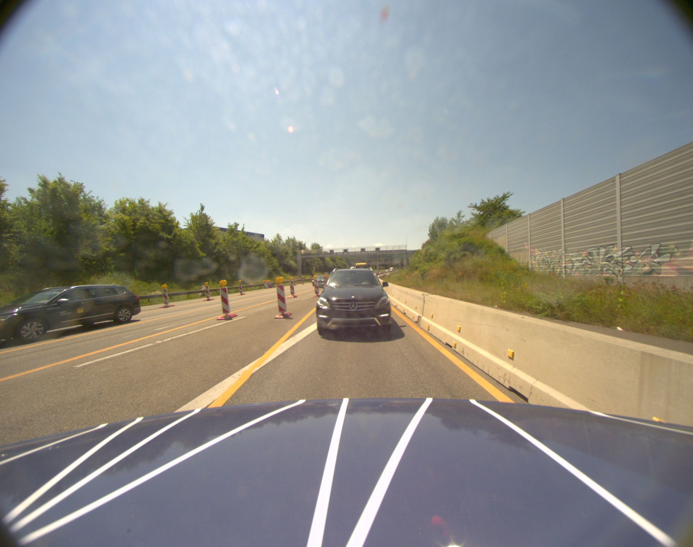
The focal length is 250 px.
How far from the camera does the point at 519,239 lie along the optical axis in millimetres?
21869

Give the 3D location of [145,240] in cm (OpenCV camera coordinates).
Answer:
(-2303, -374, 2826)

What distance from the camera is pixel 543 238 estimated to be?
59.6 ft

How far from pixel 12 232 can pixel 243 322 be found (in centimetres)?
2395

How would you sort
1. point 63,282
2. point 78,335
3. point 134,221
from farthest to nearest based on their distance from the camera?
point 134,221 → point 63,282 → point 78,335

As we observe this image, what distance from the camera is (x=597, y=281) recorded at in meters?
13.4

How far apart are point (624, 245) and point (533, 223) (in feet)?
26.7

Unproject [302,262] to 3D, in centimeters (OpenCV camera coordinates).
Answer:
(-1291, -319, 7303)

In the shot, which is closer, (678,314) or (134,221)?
(678,314)

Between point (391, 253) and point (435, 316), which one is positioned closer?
point (435, 316)

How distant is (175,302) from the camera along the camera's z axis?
21926 mm

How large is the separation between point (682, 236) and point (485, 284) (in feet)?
30.3

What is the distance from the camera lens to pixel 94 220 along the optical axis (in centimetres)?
2521

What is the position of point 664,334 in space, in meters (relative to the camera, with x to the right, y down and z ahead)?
(6.78, 1.30, 5.24)

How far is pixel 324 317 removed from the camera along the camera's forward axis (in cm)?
582

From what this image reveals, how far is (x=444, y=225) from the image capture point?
5588 centimetres

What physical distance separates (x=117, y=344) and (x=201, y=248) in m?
34.4

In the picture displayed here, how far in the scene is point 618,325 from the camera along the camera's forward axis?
636 centimetres

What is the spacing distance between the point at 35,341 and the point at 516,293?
19.1 meters

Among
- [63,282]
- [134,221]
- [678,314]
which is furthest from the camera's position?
[134,221]

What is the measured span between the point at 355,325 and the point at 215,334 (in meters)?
4.54

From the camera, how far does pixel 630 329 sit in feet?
19.4
